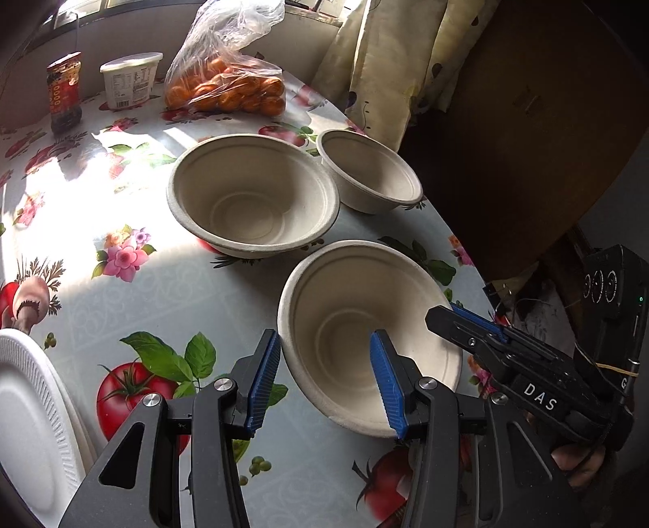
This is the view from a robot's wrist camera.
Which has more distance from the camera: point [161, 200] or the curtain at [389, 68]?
curtain at [389, 68]
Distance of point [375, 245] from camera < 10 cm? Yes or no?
no
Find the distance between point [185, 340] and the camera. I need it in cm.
14.2
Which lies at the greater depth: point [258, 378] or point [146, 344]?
point [146, 344]
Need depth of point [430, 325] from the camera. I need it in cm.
15.6
